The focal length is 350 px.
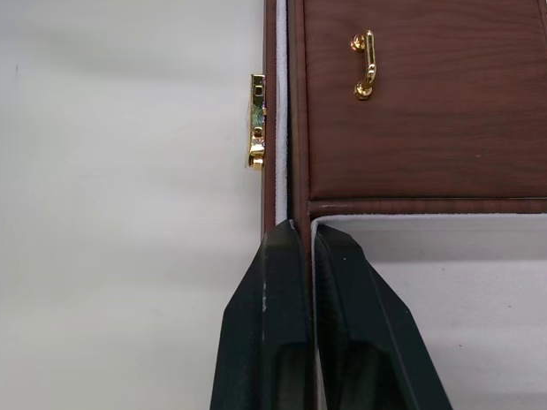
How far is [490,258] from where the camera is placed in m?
0.11

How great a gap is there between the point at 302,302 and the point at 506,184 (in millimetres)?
71

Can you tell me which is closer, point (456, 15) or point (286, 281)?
point (286, 281)

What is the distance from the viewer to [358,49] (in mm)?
102

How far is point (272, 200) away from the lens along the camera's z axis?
0.10m

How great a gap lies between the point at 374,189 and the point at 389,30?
0.169 feet

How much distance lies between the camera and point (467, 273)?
10.6 centimetres

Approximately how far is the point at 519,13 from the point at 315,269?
107 millimetres

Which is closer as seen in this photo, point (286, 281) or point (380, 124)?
point (286, 281)

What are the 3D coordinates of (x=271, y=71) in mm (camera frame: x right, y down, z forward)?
(-1, -44, 114)

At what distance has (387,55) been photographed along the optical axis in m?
0.10

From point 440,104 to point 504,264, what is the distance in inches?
2.14

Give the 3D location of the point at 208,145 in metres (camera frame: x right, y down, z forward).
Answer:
(-0.033, -0.030, 0.174)

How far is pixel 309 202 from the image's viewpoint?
89 mm

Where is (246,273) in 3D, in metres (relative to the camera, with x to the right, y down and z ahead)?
(-0.006, 0.015, 0.073)

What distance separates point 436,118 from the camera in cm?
9.9

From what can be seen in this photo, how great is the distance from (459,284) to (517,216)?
0.03 meters

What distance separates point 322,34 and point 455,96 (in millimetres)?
44

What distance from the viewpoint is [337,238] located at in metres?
0.08

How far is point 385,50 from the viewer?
10.3cm

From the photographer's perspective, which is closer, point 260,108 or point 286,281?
point 286,281
